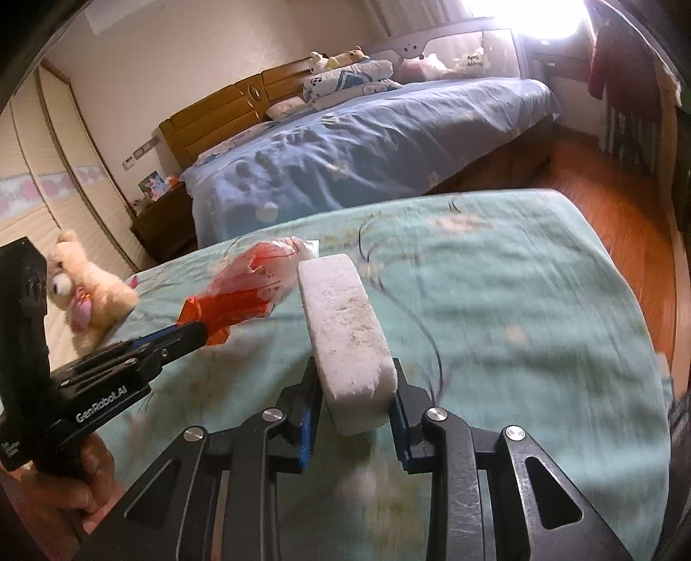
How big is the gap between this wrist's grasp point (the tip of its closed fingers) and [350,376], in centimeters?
4.4

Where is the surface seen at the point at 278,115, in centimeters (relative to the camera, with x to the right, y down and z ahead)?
(-62.3, -155.5, 183.5)

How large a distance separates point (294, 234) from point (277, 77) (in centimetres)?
257.1

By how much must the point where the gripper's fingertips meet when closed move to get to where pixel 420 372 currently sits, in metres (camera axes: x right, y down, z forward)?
(0.035, 0.003, 0.002)

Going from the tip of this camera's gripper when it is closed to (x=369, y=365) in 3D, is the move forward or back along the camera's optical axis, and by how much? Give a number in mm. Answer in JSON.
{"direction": "back", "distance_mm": 41}

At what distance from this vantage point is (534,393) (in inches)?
3.90

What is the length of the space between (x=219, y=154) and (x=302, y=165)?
1.632 m

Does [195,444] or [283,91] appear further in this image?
[283,91]

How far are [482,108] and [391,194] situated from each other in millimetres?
490

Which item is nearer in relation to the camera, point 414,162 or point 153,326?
point 153,326

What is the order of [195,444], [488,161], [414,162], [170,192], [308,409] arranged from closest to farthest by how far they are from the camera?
[195,444] < [308,409] < [414,162] < [488,161] < [170,192]

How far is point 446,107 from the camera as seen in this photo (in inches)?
20.92

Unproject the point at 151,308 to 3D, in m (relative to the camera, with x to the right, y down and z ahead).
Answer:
(-0.284, 0.017, 0.300)

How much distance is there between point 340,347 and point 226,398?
117mm

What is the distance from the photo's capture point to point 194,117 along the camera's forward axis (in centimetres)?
156.6

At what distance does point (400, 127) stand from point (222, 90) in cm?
218.9

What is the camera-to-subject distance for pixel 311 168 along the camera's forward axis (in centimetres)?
41.9

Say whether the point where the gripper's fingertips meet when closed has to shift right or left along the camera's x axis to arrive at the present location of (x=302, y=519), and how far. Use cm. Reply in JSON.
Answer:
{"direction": "left", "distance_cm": 2.4}

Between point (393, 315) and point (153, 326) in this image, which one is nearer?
point (393, 315)

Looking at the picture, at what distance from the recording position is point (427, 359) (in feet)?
0.442

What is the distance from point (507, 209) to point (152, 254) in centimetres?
228.5

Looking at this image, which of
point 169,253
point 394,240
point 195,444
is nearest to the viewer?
point 195,444

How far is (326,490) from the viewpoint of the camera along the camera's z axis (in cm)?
10.2

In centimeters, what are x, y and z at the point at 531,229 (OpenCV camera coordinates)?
(14.0, -5.2, 16.7)

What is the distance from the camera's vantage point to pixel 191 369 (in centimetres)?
19.0

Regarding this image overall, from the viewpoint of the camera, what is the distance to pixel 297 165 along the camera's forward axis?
41.3cm

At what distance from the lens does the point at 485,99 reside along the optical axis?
0.607m
